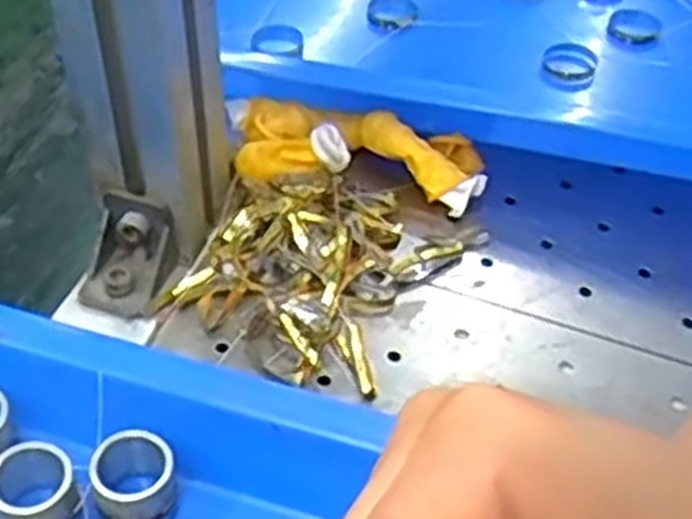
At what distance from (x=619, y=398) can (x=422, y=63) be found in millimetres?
209

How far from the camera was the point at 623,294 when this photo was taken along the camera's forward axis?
15.30 inches

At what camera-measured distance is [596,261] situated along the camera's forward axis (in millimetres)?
400

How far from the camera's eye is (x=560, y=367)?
358 millimetres

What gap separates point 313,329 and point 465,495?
0.184m

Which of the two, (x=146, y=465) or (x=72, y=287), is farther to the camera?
(x=72, y=287)

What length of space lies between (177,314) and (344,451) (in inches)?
4.06

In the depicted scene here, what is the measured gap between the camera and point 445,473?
0.549 ft

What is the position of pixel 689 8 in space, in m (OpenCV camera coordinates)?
(0.179, -0.131, 0.520)

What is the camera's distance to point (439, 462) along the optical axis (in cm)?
16.9

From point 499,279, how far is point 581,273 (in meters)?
0.034

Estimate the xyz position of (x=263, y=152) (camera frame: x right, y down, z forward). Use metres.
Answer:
(-0.034, -0.044, 0.404)

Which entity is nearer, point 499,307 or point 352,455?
point 352,455

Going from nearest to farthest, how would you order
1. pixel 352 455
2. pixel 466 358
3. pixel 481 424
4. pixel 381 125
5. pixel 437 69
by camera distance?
pixel 481 424 → pixel 352 455 → pixel 466 358 → pixel 381 125 → pixel 437 69

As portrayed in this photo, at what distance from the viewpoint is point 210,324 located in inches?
14.20

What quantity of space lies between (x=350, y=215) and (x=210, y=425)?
0.398 feet

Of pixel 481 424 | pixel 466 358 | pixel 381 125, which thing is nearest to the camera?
pixel 481 424

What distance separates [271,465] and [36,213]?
17.2 centimetres

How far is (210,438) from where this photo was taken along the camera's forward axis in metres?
0.300

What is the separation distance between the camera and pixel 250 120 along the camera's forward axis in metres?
0.424

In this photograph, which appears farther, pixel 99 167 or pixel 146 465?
pixel 99 167

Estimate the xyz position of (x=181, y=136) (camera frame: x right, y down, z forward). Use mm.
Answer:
(-58, -43, 342)

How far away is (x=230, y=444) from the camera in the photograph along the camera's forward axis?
299mm
